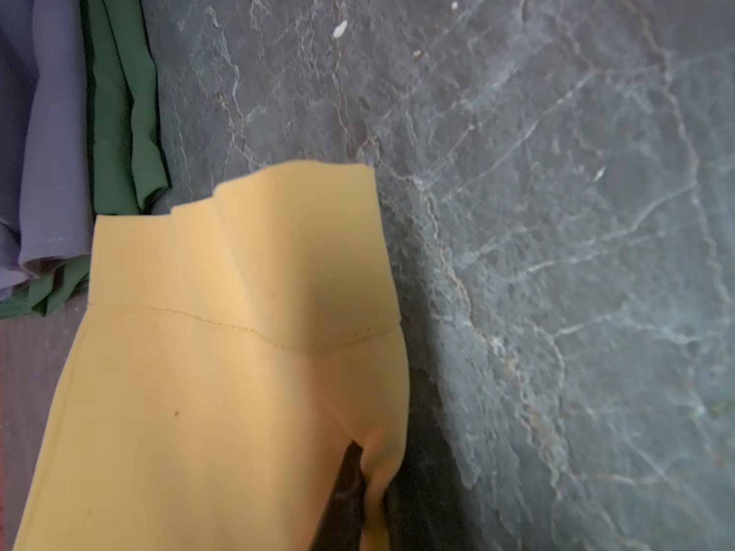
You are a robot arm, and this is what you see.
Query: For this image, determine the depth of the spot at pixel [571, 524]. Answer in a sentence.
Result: The depth is 75 mm.
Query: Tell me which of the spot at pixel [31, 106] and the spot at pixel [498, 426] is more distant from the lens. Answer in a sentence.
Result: The spot at pixel [31, 106] sits farther back.
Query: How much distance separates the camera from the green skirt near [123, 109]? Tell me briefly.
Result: Looks like 169 mm.
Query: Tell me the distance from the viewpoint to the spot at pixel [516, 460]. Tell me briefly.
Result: Looks like 81 mm.
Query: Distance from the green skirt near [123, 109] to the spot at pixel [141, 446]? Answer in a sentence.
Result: It's about 151 mm.
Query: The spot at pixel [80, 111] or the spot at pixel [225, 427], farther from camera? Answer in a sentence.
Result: The spot at pixel [80, 111] is more distant.
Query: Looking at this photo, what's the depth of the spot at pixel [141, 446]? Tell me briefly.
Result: Roughly 134 mm from the viewpoint.
